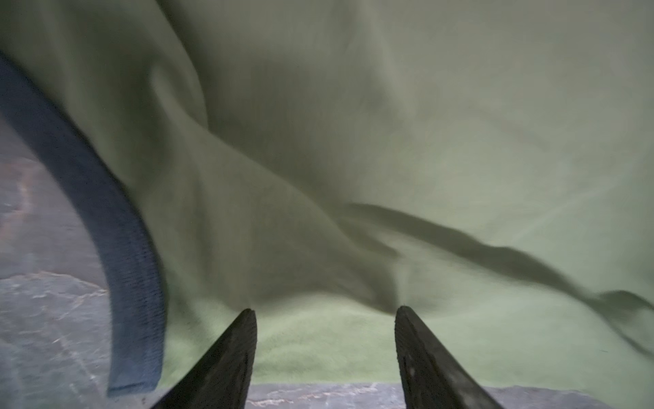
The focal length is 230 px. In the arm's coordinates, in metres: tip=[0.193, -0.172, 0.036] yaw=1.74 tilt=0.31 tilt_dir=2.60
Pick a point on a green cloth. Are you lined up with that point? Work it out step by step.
Green cloth: pixel (316, 138)
Going straight down, the gripper lands at: (313, 286)
Error right in the picture ≈ 0.002 m
Error up in the picture ≈ 0.071 m
Picture right, in the arm's axes = (cos(yaw), sin(yaw)) = (cos(1.74), sin(1.74)) = (-0.168, 0.986)
Picture up, in the arm's axes = (-sin(yaw), cos(yaw)) = (-0.986, -0.168)
Move = error right * picture right + error up * picture up = 0.002 * (-0.168, 0.986) + 0.071 * (-0.986, -0.168) = (-0.070, -0.010) m
Goal = tip + move = (0.193, -0.172) + (-0.070, -0.010) = (0.123, -0.182) m
Distance to move = sqrt((-0.070)^2 + (-0.010)^2) = 0.071 m
Lined up (within 0.02 m)? 0.071 >= 0.02, so no
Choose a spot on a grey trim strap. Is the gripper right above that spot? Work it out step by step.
Grey trim strap: pixel (82, 185)
Going straight down, the gripper lands at: (313, 286)
Error right in the picture ≈ -0.091 m
Error up in the picture ≈ 0.054 m
Picture right, in the arm's axes = (cos(yaw), sin(yaw)) = (cos(1.74), sin(1.74)) = (-0.168, 0.986)
Picture up, in the arm's axes = (-sin(yaw), cos(yaw)) = (-0.986, -0.168)
Move = error right * picture right + error up * picture up = -0.091 * (-0.168, 0.986) + 0.054 * (-0.986, -0.168) = (-0.038, -0.099) m
Goal = tip + move = (0.193, -0.172) + (-0.038, -0.099) = (0.155, -0.271) m
Distance to move = sqrt((-0.038)^2 + (-0.099)^2) = 0.106 m
Lined up (within 0.02 m)? 0.106 >= 0.02, so no
